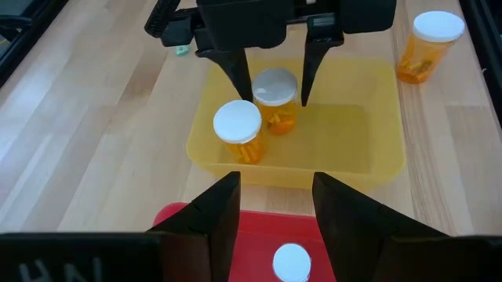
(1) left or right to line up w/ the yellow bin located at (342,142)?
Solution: right
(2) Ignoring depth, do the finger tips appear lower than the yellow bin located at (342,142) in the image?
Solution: yes
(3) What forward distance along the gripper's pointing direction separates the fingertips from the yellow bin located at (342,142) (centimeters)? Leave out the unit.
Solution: 17
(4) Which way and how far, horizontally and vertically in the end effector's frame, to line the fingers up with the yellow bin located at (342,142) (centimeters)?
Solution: right: 9; down: 4
